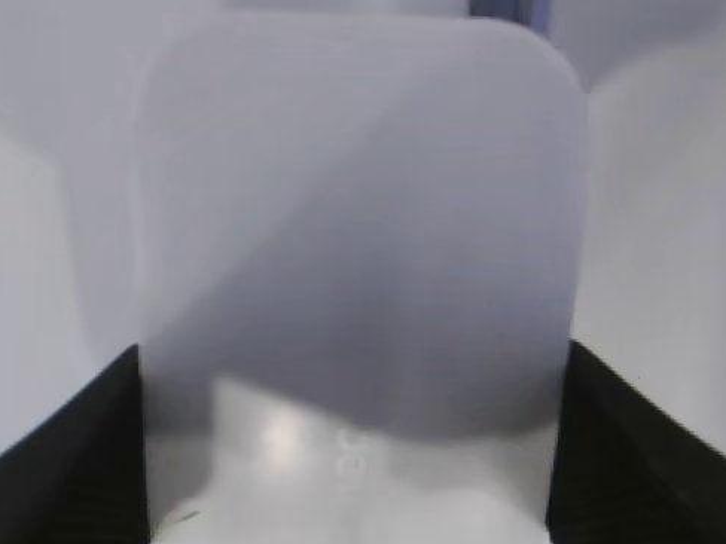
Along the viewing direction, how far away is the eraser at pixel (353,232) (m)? about 0.101m
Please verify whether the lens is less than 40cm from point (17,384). yes
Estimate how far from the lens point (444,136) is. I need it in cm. about 9.9cm
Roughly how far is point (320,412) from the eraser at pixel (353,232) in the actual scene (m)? about 0.027m
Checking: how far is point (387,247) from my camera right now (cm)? about 10.1cm
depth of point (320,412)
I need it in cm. about 10.7cm
